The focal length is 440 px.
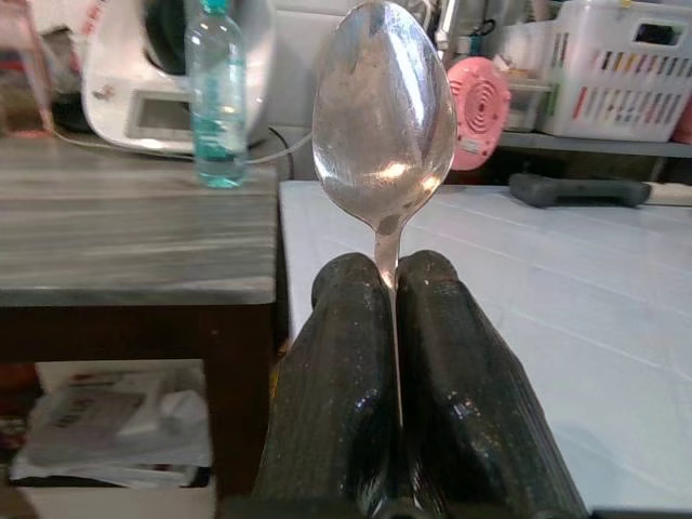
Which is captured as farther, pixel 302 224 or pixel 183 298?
pixel 302 224

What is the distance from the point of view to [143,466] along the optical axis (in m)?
0.69

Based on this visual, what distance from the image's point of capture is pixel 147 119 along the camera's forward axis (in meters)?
0.66

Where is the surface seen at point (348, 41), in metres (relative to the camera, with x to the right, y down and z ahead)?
(0.001, -0.057, 0.117)

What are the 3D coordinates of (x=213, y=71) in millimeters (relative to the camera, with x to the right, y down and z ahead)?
(-154, -209, 507)

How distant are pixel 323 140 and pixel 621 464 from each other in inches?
8.00

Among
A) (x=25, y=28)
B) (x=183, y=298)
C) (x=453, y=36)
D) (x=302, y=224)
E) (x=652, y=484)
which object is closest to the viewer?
(x=652, y=484)

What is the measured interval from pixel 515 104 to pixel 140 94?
576 millimetres

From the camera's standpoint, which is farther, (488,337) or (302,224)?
(302,224)

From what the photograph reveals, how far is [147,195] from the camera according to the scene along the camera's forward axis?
513mm

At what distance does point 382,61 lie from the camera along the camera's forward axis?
0.11 meters

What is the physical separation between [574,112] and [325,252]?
0.48m

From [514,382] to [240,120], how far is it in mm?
529

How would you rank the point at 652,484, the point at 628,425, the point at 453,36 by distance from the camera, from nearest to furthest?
the point at 652,484 < the point at 628,425 < the point at 453,36

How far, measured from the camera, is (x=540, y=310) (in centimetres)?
33.1

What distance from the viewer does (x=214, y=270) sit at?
1.161 ft

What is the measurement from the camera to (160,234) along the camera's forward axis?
0.41 meters

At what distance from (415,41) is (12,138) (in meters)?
0.85

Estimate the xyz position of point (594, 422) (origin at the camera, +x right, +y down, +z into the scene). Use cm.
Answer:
(12.9, 8.9, 22.5)

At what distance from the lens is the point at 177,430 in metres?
0.75

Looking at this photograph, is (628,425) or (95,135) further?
(95,135)

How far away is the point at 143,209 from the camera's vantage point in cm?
47.0

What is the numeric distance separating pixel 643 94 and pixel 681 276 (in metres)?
0.38
